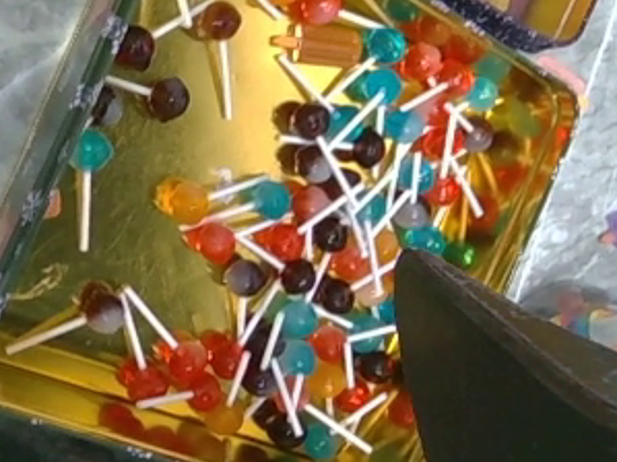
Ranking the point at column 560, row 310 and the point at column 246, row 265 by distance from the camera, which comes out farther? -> The point at column 560, row 310.
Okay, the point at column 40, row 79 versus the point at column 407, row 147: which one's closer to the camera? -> The point at column 40, row 79.
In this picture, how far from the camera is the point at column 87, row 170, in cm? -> Around 26.2 centimetres.
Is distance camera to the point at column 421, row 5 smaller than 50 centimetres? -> Yes.
